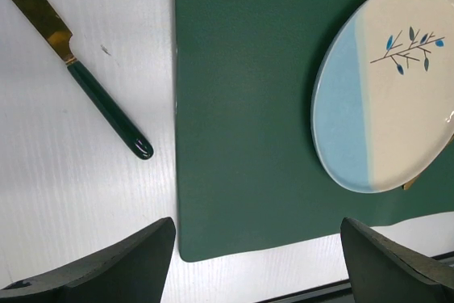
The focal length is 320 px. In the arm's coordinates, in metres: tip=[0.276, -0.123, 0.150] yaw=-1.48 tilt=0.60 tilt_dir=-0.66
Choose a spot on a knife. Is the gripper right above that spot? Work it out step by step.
Knife: pixel (89, 78)
Going straight down, the gripper lands at: (188, 143)
Gap right in the picture ≈ -0.062 m
Gap up in the picture ≈ 0.055 m
Picture right, in the arm's axes = (cos(yaw), sin(yaw)) = (cos(-1.48), sin(-1.48)) = (0.091, -0.996)
Picture up, in the arm's axes = (-sin(yaw), cos(yaw)) = (0.996, 0.091)
Move = gap right · picture right + gap up · picture up = -0.062 · (0.091, -0.996) + 0.055 · (0.996, 0.091) = (0.049, 0.067) m
Target = tip + move = (0.276, -0.123) + (0.049, 0.067) = (0.325, -0.056) m
Distance to move = √(0.049² + 0.067²) = 0.083 m
Lined up (within 0.02 m)? 0.083 ≥ 0.02, so no
